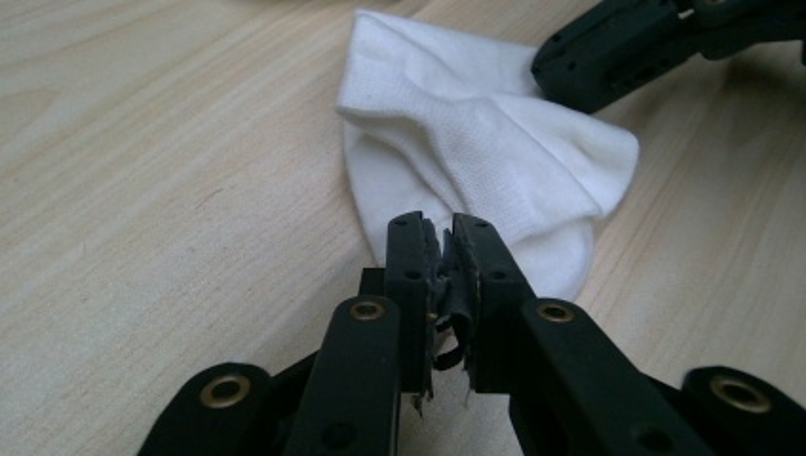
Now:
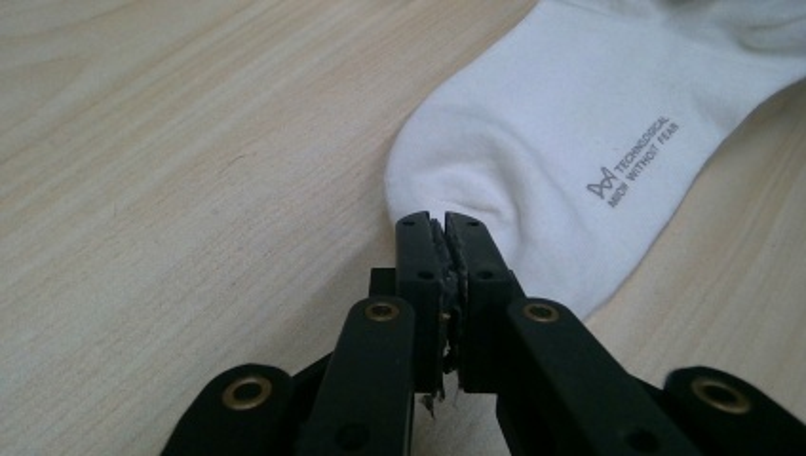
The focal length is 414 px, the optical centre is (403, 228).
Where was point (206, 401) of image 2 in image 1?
on the gripper
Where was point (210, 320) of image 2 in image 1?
[185, 366]
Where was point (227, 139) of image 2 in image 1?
[204, 173]
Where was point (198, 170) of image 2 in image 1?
[174, 205]
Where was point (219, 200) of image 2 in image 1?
[196, 237]
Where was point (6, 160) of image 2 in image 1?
out of view
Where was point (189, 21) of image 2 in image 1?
[164, 51]
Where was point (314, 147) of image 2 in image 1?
[295, 178]
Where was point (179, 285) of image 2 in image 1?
[153, 330]
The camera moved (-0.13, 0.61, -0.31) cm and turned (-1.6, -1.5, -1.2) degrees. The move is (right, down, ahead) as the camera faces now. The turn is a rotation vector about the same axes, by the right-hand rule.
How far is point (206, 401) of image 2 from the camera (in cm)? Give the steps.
In image 1: it moves with the camera, so can't triangulate
Depth by eye ≈ 5.5 cm
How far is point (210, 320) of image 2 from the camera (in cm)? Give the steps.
In image 1: (185, 366)
Lens distortion: small
Without the rotation = (185, 366) rotated by (1.6, 1.5, 1.2) degrees = (198, 347)
Disparity in y = 347 - 320 = 27 px
Pixels from centre = 347 - 228 = 119 px
Depth = (focal length · move down - pixels from centre · move ahead) / disparity = (414 · 0.61 - 119 · (-0.31)) / 27 = (252.54 - (-36.89)) / 27 = 289.43 / 27 = 10.7 cm
